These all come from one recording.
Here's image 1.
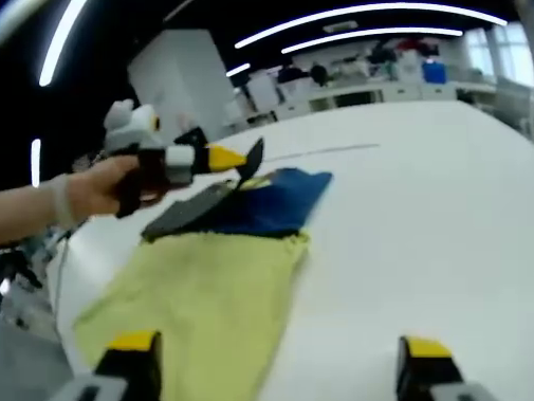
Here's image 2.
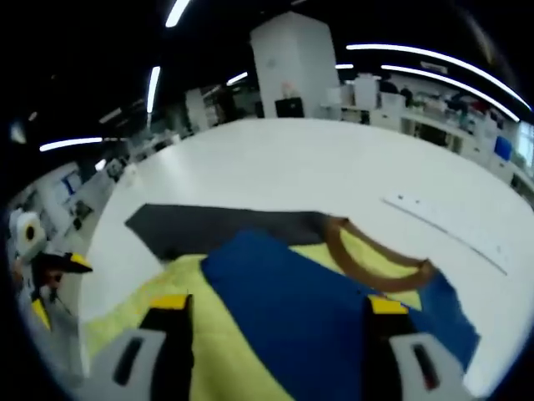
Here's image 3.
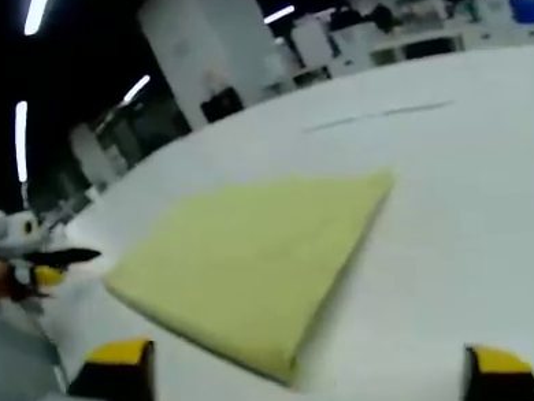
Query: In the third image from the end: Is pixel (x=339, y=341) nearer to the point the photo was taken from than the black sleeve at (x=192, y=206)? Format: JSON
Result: {"answer": true}
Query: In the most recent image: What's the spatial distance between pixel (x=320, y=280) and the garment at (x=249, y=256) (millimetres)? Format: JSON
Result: {"answer_mm": 92}
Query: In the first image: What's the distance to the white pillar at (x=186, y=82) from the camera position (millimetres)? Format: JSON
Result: {"answer_mm": 2506}
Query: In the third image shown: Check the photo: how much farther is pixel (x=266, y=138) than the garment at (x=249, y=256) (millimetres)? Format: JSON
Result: {"answer_mm": 392}
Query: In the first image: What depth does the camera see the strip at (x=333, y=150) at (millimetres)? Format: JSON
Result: {"answer_mm": 457}
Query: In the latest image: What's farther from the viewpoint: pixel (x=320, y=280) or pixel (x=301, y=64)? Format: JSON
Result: {"answer": "pixel (x=301, y=64)"}
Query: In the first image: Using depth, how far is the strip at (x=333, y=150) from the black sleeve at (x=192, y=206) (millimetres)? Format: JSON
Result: {"answer_mm": 318}
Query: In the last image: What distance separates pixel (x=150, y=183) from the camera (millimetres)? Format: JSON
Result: {"answer_mm": 910}
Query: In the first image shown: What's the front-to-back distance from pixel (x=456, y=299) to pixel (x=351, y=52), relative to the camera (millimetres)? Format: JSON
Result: {"answer_mm": 4767}
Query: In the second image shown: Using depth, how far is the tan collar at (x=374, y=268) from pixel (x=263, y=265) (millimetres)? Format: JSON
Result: {"answer_mm": 118}
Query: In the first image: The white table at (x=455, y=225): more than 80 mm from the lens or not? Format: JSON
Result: {"answer": true}
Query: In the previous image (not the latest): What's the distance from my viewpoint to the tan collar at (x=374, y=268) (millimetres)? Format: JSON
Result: {"answer_mm": 155}
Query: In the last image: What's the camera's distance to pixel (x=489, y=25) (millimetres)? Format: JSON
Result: {"answer_mm": 1394}
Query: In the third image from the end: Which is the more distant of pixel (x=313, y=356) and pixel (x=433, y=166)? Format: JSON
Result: {"answer": "pixel (x=433, y=166)"}
